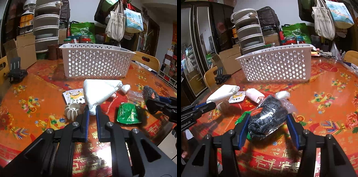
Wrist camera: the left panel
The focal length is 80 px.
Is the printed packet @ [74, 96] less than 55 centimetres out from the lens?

Yes

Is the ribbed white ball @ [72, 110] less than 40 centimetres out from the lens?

Yes

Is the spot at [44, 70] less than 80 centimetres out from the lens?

Yes

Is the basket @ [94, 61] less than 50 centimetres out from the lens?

Yes

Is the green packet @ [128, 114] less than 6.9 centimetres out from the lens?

No

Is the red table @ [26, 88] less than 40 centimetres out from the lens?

Yes

